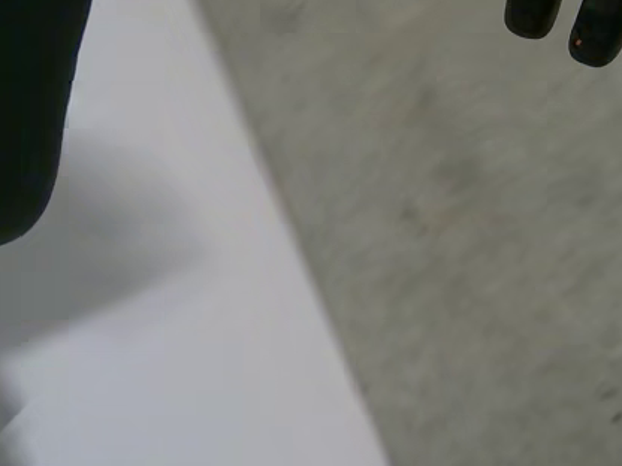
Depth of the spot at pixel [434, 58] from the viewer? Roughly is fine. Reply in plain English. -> It's roughly 0.50m from the lens.
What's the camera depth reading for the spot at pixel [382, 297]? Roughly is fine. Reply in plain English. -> The camera is 0.57m from the spot at pixel [382, 297].
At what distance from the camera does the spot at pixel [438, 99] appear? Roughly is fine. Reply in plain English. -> Somewhere near 0.51m.
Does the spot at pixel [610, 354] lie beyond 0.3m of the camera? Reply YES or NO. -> YES
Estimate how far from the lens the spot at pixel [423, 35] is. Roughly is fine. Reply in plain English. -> I'd estimate 0.50m.
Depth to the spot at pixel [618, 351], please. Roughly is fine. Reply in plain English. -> Close to 0.51m.
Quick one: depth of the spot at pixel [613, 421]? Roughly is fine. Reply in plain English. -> Close to 0.52m.
